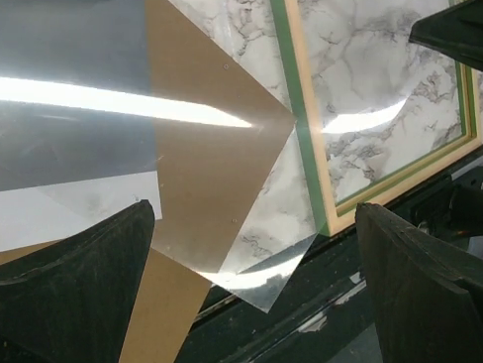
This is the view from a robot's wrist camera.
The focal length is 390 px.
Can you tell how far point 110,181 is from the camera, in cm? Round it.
29 cm
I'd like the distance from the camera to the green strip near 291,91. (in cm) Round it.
37 cm
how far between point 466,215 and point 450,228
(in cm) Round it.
4 cm
